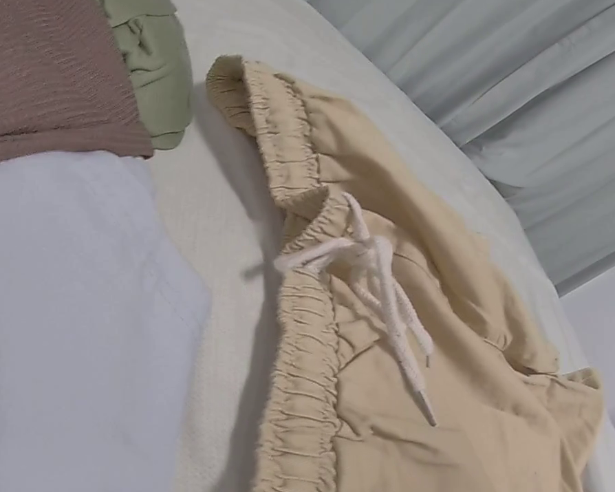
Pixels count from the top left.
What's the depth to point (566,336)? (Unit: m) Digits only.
0.746
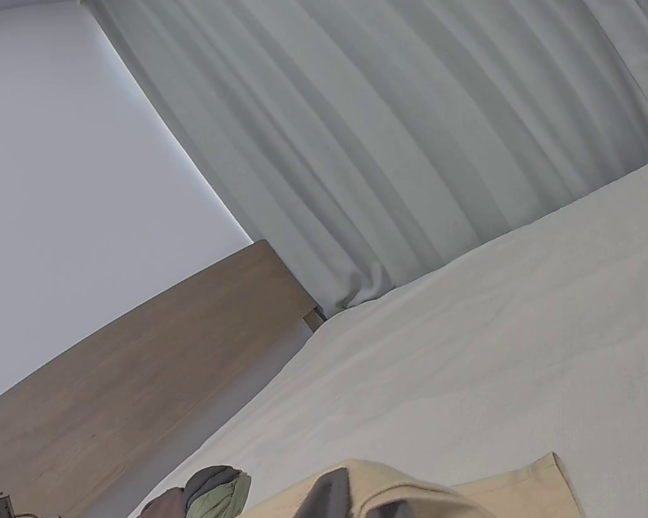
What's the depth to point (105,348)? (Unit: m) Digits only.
0.914
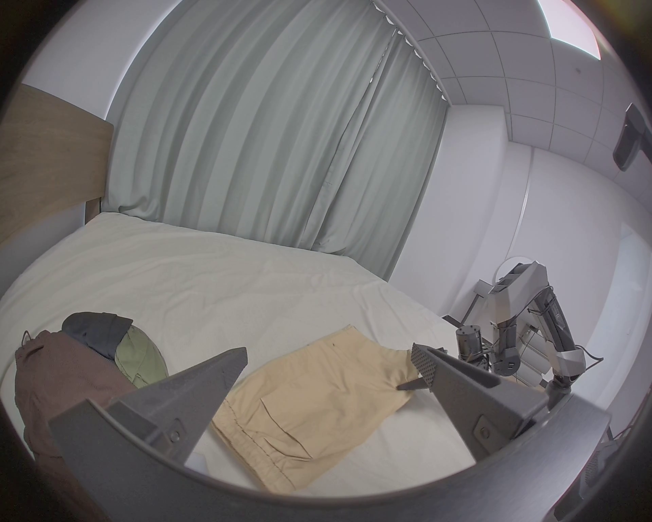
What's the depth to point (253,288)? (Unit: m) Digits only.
0.590
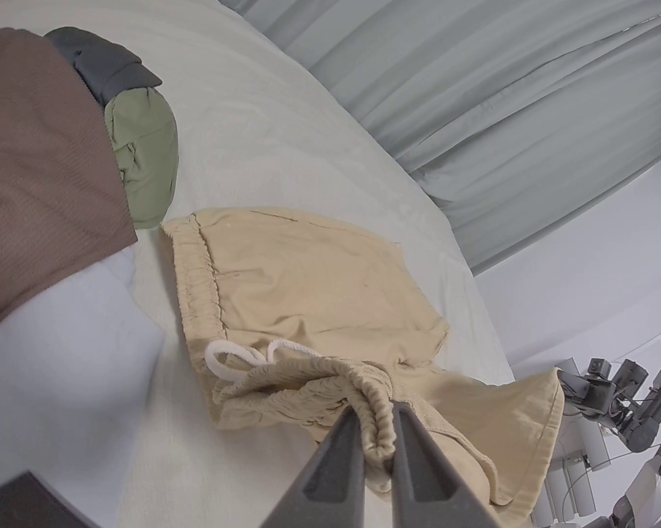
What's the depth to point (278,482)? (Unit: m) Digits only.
0.150
